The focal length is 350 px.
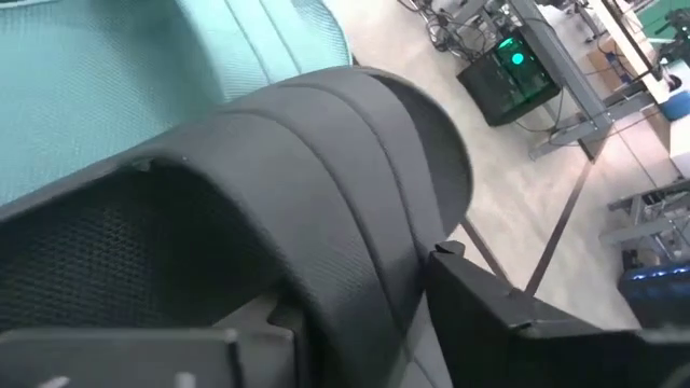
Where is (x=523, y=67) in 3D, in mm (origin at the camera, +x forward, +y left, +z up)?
(2222, -1131, 821)

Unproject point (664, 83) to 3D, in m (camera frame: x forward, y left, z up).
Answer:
(2.024, -1.856, 0.654)

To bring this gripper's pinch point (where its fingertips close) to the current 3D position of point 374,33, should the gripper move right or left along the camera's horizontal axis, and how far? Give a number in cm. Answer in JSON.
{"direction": "right", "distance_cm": 16.0}

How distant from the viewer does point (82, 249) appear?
0.087 metres

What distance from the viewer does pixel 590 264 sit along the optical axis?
253.0 cm

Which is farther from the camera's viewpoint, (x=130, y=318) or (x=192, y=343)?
(x=130, y=318)

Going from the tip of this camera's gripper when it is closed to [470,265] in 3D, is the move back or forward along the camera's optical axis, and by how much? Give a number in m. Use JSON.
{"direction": "back", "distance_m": 0.022}

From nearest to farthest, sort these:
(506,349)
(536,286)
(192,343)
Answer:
1. (192,343)
2. (506,349)
3. (536,286)

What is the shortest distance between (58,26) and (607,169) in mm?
4282

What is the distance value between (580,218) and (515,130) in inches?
34.00

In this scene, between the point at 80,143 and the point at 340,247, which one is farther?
the point at 80,143

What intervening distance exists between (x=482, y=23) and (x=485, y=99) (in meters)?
0.596

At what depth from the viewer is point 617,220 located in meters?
3.025

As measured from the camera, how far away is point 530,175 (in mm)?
2536

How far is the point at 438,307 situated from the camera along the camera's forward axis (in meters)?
0.092

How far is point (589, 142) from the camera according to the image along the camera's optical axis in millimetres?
3377

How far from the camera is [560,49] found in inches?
84.47

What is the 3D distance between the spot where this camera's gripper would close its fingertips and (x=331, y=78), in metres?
0.057

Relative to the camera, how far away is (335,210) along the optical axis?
0.273 feet

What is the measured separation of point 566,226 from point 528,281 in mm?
794

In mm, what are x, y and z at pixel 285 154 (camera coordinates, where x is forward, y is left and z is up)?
(82, 14, 10)

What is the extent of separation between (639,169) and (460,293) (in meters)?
5.172

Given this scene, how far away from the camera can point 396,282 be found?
0.092 m

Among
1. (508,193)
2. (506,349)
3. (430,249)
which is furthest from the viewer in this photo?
(508,193)

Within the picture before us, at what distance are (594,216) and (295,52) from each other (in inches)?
134.91

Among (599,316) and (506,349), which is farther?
(599,316)

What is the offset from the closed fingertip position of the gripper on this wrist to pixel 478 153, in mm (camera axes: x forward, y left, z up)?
(2138, -835, 289)
